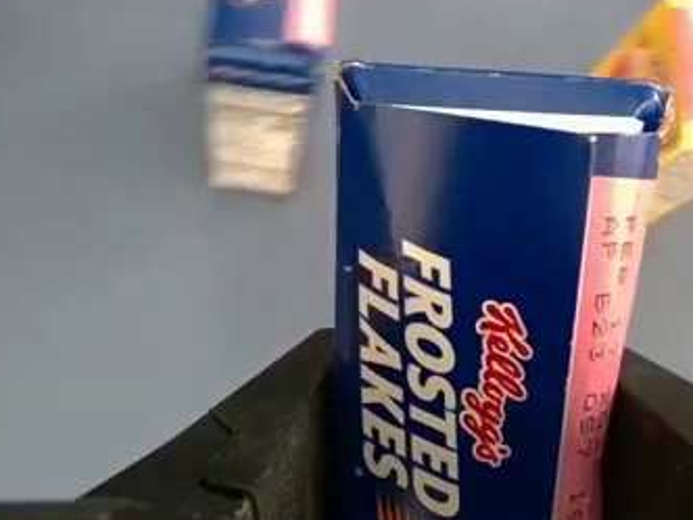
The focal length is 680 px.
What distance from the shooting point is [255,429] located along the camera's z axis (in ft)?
0.236

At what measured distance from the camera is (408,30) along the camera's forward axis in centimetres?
40.5

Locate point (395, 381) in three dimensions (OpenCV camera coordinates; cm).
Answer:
(0.6, 1.4, 7.9)

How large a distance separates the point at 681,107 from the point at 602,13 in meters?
0.198

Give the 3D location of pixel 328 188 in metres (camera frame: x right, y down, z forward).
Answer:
(-0.009, -0.038, 0.368)

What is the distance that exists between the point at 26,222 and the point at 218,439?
0.992ft

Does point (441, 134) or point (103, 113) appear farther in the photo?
point (103, 113)

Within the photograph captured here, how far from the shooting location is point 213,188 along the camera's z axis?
0.357m

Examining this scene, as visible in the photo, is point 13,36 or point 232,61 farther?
point 13,36

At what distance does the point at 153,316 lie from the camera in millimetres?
332

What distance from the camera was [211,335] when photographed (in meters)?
0.334

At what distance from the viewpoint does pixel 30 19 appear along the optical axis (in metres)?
0.367

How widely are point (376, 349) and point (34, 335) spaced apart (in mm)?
283

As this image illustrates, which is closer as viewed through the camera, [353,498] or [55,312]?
[353,498]

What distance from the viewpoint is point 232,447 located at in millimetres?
69

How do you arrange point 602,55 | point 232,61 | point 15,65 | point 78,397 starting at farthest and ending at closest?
point 602,55 → point 15,65 → point 78,397 → point 232,61

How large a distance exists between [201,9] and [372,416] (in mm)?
354

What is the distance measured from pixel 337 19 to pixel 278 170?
13.9 cm

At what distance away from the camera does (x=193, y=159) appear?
35.9cm

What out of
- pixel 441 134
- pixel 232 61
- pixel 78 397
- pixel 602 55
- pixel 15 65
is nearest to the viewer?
pixel 441 134

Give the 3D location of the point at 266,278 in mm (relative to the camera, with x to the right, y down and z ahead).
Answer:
(-39, 9, 347)

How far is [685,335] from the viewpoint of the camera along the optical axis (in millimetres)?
376

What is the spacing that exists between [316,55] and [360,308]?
18.3 centimetres
